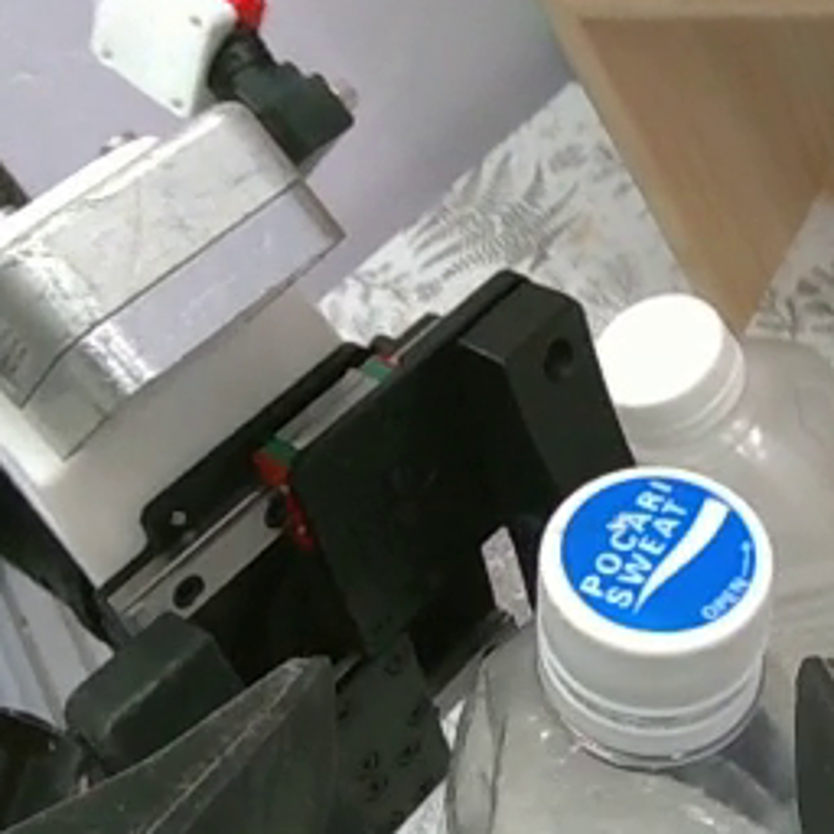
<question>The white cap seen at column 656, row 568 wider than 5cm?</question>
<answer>no</answer>
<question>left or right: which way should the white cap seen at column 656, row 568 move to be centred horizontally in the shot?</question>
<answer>left</answer>
